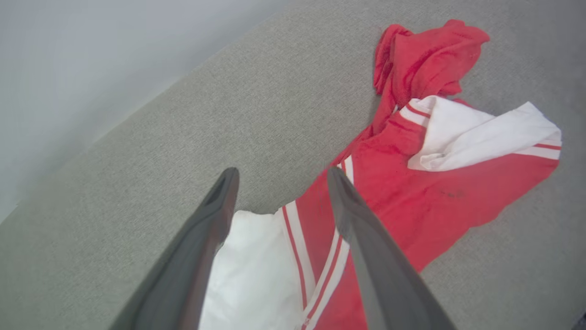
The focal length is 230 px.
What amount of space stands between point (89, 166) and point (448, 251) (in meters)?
0.437

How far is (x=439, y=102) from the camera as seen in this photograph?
0.187 meters

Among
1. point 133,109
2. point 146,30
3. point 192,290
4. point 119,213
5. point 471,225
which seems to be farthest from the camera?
point 133,109

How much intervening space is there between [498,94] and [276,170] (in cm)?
27.6

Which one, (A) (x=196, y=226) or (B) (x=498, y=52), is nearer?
(A) (x=196, y=226)

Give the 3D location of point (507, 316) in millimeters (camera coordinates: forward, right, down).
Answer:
(210, 215, 159)

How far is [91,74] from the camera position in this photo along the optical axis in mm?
372

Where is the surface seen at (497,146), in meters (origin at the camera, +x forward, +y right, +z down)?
(0.194, 0.181, -0.010)

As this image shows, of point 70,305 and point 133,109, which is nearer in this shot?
point 70,305

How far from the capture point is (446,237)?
7.67 inches

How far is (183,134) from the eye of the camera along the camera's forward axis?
280mm

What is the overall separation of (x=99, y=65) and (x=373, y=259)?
1.649 ft

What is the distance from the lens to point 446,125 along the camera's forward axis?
0.618ft

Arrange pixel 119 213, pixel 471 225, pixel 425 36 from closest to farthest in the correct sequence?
pixel 471 225 < pixel 425 36 < pixel 119 213

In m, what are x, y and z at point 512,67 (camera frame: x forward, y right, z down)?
(0.265, 0.272, -0.112)

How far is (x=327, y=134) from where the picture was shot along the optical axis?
0.842ft

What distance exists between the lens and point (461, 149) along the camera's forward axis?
0.191m

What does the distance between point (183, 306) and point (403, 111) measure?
0.207 metres

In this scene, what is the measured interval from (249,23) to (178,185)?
409mm

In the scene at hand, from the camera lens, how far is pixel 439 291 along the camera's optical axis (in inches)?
8.38

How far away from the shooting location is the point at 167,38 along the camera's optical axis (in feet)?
1.341

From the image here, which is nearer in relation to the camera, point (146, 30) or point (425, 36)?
point (425, 36)

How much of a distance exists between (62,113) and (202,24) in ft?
0.998
